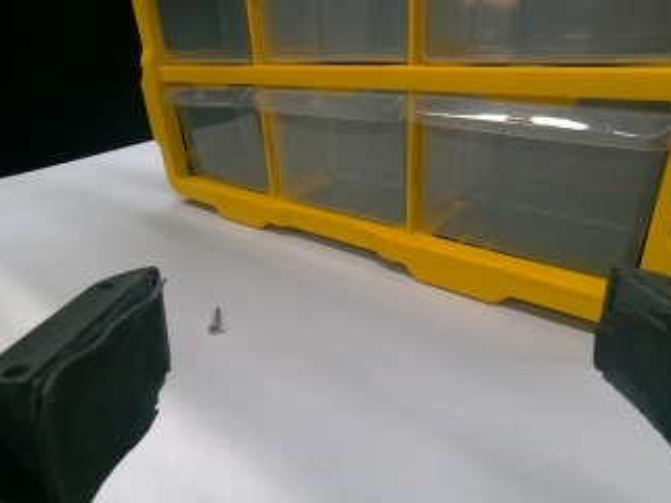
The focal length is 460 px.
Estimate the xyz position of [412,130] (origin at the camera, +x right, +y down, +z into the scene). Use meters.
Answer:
(0.041, -0.065, 0.244)

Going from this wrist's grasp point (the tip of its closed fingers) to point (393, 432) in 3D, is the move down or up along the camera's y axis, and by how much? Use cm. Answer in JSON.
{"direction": "down", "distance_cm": 6.3}

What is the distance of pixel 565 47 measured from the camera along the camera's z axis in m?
0.185

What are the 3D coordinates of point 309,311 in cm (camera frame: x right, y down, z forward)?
(-1.4, 3.3, 25.3)

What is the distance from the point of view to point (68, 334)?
63mm

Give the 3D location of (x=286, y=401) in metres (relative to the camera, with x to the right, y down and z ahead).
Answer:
(-0.021, 0.063, 0.192)

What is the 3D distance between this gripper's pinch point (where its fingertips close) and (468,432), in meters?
0.095

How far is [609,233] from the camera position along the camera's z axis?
0.675 feet

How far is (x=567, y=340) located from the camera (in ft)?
0.712

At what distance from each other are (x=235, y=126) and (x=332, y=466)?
264 millimetres

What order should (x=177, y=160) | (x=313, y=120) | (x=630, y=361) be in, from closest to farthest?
1. (x=630, y=361)
2. (x=313, y=120)
3. (x=177, y=160)

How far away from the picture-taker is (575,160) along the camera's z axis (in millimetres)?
202

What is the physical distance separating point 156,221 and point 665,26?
1.163 feet

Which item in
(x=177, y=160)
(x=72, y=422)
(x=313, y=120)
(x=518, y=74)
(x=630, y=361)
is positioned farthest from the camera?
(x=177, y=160)

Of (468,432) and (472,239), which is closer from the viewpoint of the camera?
(468,432)

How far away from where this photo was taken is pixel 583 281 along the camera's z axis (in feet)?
0.709

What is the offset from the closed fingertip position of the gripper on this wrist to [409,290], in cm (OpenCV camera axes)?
(3.4, 1.6, 15.4)

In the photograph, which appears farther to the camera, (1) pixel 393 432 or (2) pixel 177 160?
(2) pixel 177 160

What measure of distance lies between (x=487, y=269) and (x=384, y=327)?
2.46 inches

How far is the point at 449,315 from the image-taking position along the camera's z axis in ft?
0.792

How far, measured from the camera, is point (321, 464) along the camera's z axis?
163 millimetres

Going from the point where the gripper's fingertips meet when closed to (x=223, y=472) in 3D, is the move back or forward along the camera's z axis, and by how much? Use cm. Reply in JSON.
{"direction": "forward", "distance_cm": 4.9}

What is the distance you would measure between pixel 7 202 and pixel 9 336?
268 millimetres

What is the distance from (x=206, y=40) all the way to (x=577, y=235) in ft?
0.918

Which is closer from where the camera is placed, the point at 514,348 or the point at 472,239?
the point at 514,348

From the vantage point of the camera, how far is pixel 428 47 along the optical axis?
224 mm

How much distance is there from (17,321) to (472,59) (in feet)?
0.915
